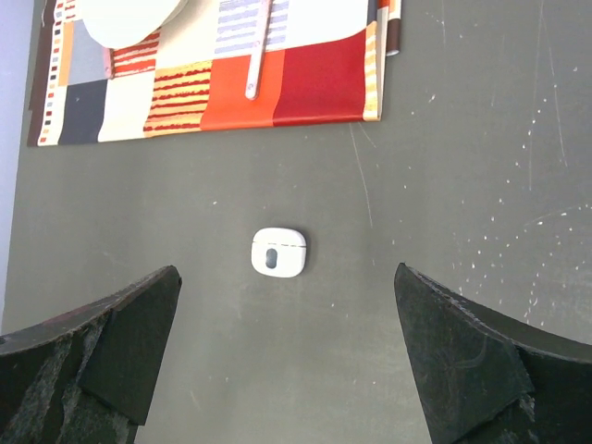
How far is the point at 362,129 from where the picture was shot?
1.077 feet

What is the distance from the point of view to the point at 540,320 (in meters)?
0.258

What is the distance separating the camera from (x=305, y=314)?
33.9 centimetres

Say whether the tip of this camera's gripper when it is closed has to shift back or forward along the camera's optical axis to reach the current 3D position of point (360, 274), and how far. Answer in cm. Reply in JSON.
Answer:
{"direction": "forward", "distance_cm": 17.0}

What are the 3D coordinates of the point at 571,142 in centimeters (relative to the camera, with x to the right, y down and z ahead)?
(19.9, -5.9, 25.8)

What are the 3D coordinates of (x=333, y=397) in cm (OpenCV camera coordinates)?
(3.4, 15.3, 32.1)

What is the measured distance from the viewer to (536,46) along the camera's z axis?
273 millimetres

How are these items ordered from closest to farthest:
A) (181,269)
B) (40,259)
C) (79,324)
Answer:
(79,324) < (181,269) < (40,259)

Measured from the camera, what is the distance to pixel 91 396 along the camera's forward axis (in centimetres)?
8.4

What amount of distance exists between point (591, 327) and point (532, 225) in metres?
0.078

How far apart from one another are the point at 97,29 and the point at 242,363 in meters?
0.440

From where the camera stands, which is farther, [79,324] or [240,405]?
[240,405]

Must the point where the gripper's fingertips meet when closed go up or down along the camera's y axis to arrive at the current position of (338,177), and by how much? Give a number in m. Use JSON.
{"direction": "up", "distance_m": 0.064}

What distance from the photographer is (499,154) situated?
0.912 ft

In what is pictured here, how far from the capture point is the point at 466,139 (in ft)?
0.950

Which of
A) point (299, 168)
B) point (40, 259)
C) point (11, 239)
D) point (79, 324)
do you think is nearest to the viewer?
point (79, 324)

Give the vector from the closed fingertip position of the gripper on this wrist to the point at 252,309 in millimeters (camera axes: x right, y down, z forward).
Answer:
(-40, 65, 216)

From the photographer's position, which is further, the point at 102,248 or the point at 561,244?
the point at 102,248

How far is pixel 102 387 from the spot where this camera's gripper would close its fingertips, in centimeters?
7.8

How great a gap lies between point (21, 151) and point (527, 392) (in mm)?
719

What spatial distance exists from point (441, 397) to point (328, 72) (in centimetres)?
30.6

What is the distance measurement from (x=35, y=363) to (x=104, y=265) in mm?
452

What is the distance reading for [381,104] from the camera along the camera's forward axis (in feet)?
1.045

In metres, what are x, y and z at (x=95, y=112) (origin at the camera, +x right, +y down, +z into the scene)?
(-0.277, -0.156, 0.497)

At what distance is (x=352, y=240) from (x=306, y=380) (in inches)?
5.38

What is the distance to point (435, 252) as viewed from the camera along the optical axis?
29.3 centimetres

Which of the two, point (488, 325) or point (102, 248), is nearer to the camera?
point (488, 325)
